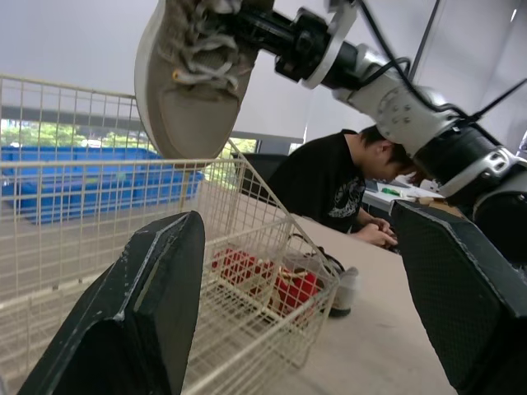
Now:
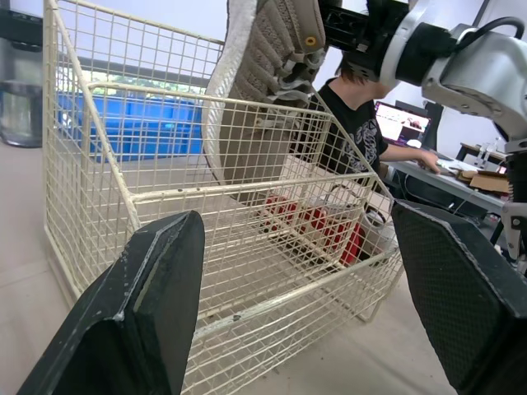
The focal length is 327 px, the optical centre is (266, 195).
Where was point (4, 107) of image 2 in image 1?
out of view
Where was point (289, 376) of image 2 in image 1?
out of view
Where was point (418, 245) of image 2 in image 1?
on the gripper
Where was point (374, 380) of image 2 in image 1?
out of view
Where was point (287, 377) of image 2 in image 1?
out of view
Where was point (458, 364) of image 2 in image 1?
on the gripper
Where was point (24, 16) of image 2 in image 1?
out of view
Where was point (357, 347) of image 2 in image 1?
out of view
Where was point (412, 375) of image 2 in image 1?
out of view
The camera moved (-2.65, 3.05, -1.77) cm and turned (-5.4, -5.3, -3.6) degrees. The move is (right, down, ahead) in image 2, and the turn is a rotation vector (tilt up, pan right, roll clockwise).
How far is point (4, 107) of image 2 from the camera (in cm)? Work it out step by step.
In image 1: out of view, so can't triangulate
Depth ~ 47.3 cm
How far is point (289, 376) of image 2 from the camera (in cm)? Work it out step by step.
In image 1: out of view, so can't triangulate
Depth ~ 24.0 cm
